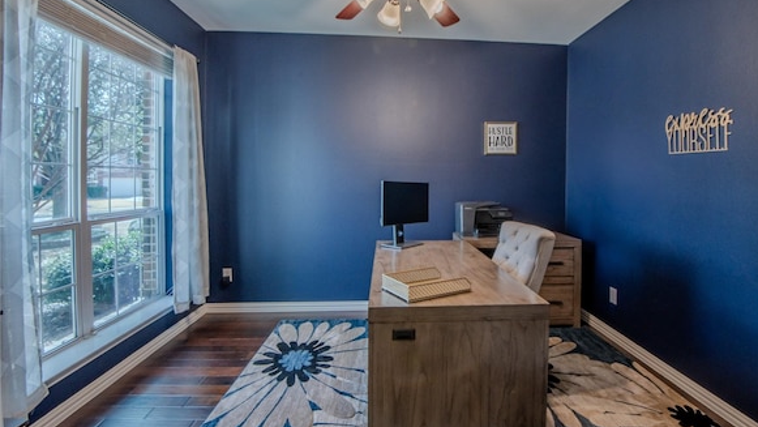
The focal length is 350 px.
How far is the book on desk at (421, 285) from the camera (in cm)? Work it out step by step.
Opposite edges: (382, 290), (467, 278)
Actual size ≈ 35.1 cm
Size in the image = √((467 − 382)² + (290 − 278)²) = 86 px
Depth = focal length × actual size ÷ size in the image = 350 × 35.1 ÷ 86 = 142.8 cm
